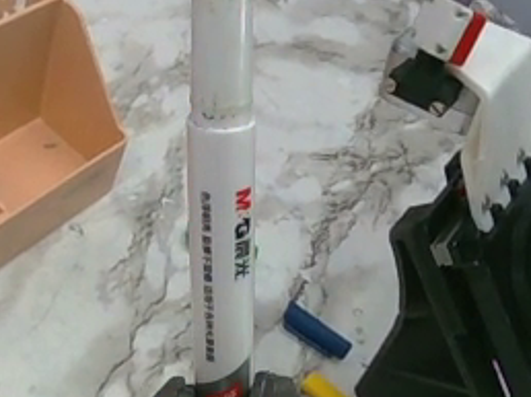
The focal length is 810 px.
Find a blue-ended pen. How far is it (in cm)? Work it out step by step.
Position in the image: (299, 319)
Edges: (285, 312), (345, 354)
Size in the image = √((345 - 285)² + (354 - 312)²) = 73 px
Actual size ≈ 4.0 cm
Distance = focal length · actual size / size in the image = 810 · 4.0 / 73 = 44.4 cm
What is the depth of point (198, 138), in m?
0.112
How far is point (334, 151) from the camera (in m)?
0.534
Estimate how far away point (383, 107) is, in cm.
57.6
